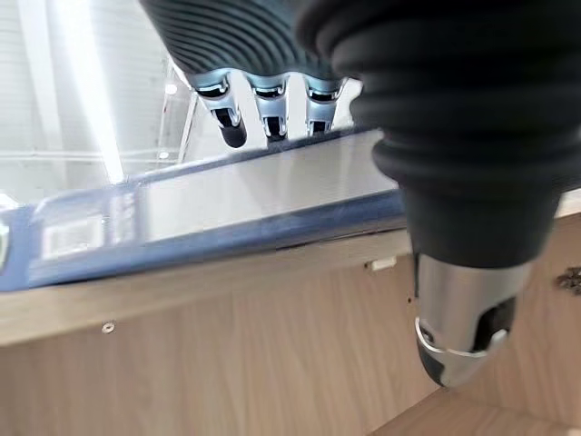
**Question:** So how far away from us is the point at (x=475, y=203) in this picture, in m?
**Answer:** 0.056

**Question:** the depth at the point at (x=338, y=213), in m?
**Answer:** 0.097

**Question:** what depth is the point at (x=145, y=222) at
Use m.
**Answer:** 0.106

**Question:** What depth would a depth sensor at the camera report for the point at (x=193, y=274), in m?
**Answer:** 0.125

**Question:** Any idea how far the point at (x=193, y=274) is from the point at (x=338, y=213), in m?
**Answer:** 0.070

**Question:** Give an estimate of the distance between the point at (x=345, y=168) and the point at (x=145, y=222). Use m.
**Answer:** 0.075

